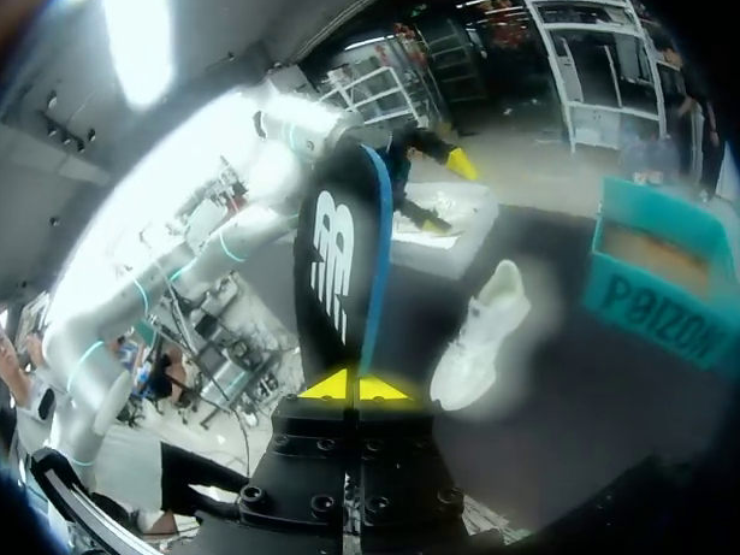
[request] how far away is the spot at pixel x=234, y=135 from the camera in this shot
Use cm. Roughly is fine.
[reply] Around 345 cm.
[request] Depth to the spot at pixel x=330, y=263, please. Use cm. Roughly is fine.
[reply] Approximately 14 cm.
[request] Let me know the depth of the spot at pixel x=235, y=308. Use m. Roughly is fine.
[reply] Maybe 2.88 m.
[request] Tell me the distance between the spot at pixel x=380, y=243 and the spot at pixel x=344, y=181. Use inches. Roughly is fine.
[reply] It comes to 2 in.
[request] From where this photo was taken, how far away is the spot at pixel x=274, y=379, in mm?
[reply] Around 1719 mm.
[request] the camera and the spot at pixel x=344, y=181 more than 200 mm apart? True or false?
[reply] False.
